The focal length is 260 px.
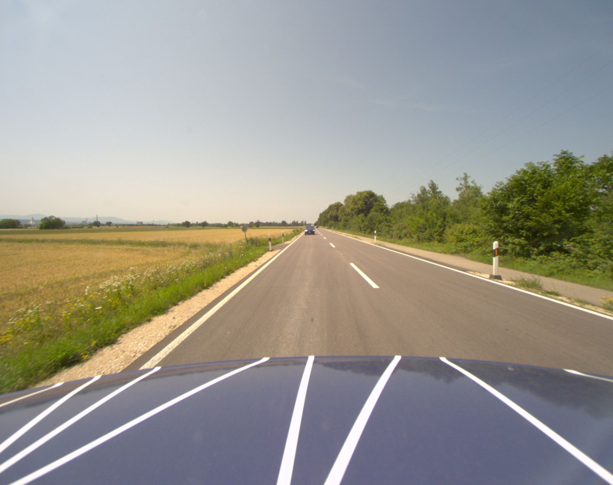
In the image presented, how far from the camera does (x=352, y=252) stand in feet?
50.2

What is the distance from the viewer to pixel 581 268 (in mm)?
8689

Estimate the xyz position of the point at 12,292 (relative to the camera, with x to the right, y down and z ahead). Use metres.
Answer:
(-8.16, 1.37, 7.38)

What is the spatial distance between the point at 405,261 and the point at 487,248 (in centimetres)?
654

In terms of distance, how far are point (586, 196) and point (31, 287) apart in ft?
64.4

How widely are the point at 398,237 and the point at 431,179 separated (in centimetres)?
5148

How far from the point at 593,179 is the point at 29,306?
19.0 meters

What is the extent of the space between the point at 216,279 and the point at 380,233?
101 ft

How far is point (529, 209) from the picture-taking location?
10.9 m

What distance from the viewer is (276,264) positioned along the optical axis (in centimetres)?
1137

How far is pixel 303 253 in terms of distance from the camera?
51.0 ft

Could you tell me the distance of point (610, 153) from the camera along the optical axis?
26.1 m

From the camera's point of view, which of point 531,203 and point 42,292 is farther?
point 531,203

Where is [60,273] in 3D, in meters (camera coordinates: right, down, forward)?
(-10.52, 1.31, 11.27)

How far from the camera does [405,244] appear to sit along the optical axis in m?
23.2

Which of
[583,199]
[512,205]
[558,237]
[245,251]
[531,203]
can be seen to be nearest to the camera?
[583,199]

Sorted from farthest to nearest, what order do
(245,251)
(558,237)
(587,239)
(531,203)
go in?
1. (245,251)
2. (531,203)
3. (558,237)
4. (587,239)

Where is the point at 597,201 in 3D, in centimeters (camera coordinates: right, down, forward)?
(1141, -163, 971)

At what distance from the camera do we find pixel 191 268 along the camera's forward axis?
9324 mm

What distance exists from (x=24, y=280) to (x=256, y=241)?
15.1 m

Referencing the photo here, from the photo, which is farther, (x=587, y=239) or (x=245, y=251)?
(x=245, y=251)

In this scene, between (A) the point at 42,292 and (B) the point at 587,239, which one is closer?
(A) the point at 42,292

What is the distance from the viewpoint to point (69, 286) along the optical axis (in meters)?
8.49
